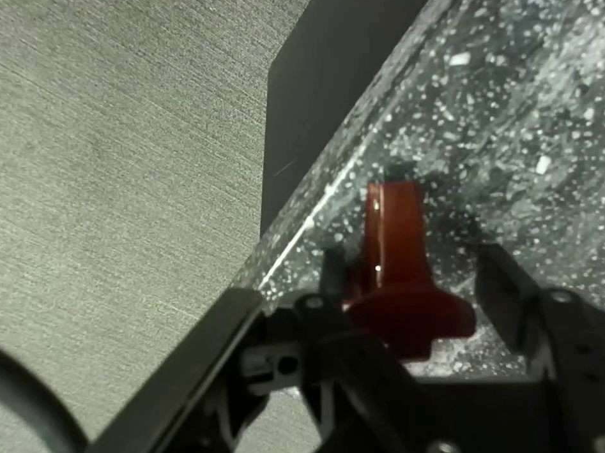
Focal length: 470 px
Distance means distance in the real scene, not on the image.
pixel (603, 302) → pixel (476, 63) length = 11 centimetres.
less depth (pixel (306, 264) vs pixel (168, 230)) = Pixel (306, 264).
distance between pixel (570, 344) and pixel (168, 230) = 109 centimetres.
real distance pixel (306, 264) to pixel (233, 321) = 6 centimetres.
